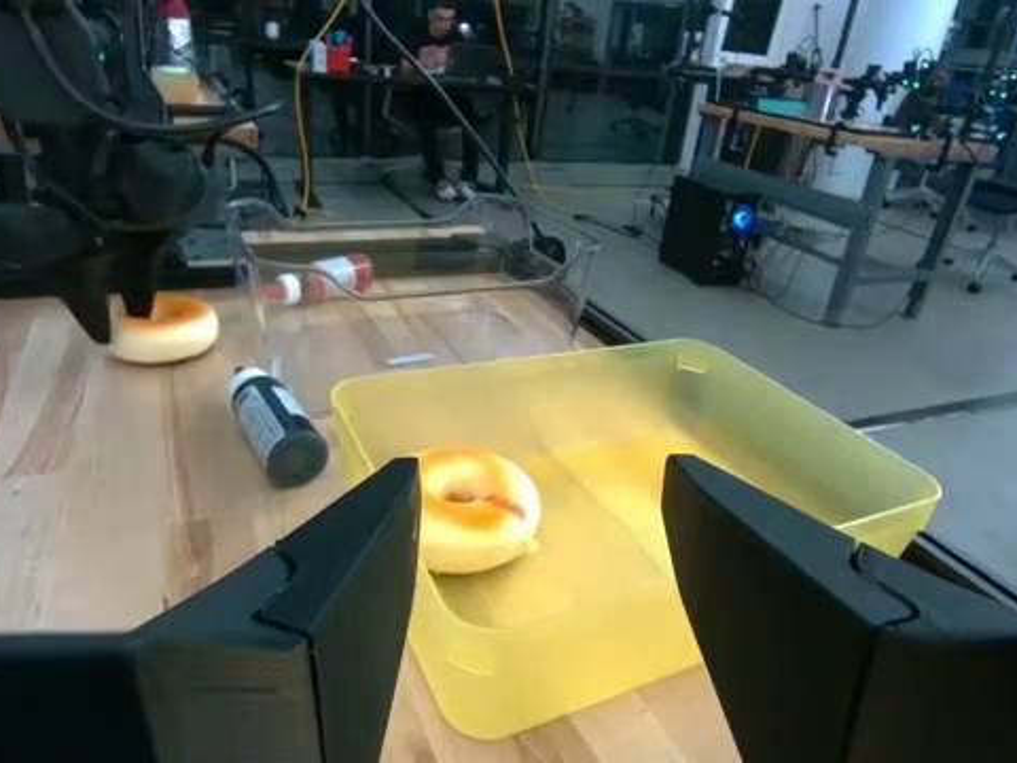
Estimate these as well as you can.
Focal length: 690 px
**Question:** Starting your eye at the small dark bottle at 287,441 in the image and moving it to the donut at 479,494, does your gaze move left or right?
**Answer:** right

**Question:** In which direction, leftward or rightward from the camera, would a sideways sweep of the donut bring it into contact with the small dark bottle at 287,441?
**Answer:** leftward

